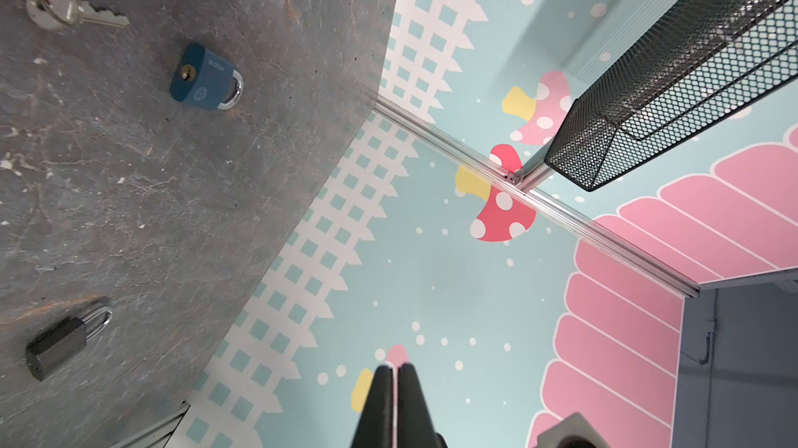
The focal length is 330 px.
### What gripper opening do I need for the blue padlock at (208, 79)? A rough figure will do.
Close to 0.04 m.

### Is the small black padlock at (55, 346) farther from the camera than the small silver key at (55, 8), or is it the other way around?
The small black padlock is farther.

